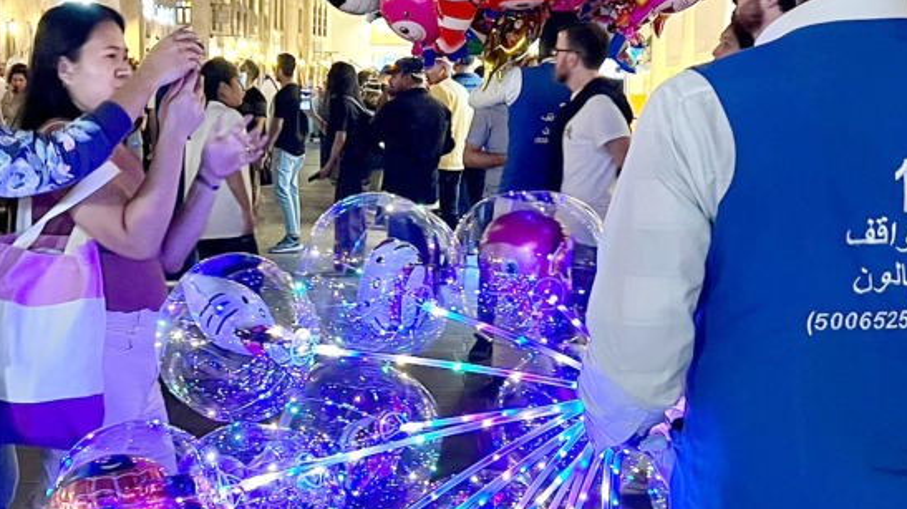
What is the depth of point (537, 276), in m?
2.805
